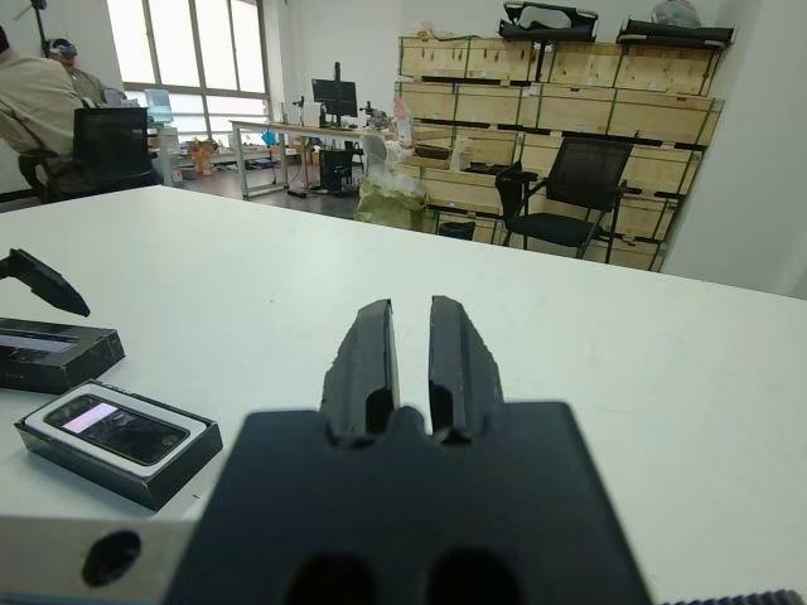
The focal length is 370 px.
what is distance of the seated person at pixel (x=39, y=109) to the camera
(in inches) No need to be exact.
The camera is 69in from the seated person at pixel (x=39, y=109).

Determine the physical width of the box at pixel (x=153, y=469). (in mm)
Just about 54mm.

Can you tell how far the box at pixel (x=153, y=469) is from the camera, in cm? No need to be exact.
It's roughly 19cm from the lens.

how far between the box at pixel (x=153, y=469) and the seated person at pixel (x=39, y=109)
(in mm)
Around 2600mm.

